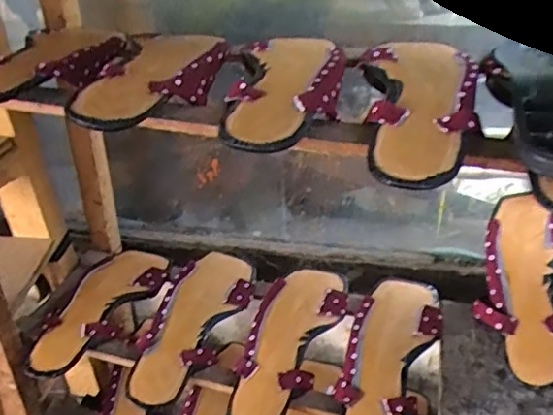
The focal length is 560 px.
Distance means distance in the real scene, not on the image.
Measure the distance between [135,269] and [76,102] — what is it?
370mm

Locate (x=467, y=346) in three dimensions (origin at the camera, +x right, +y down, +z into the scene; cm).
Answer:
(21.1, 15.4, 62.3)

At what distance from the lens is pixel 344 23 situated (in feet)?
4.639

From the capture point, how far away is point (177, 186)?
2.727 feet

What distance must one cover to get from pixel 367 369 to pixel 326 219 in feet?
0.822

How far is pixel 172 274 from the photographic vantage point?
2.401ft

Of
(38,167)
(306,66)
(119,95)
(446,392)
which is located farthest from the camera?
(38,167)

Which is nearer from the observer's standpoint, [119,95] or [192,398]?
[119,95]

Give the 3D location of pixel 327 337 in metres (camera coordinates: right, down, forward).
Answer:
(0.079, 0.202, 0.874)

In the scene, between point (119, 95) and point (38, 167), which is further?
point (38, 167)

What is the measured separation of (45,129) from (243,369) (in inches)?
17.25

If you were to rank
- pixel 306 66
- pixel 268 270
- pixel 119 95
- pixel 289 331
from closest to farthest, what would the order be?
pixel 119 95 < pixel 306 66 < pixel 289 331 < pixel 268 270

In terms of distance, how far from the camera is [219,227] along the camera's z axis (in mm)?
846

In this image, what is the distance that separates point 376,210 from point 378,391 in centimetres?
26.9

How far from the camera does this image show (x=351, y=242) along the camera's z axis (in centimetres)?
80.2

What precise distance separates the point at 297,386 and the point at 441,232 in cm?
30.3

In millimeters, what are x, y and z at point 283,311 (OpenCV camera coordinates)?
(9, 122, 661)

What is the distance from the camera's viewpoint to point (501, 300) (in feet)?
2.055

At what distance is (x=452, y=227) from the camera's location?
747mm

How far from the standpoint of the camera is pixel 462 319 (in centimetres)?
65.3

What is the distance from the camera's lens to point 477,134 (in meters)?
0.421

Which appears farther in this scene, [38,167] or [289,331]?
[38,167]

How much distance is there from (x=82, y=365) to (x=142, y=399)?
402 millimetres
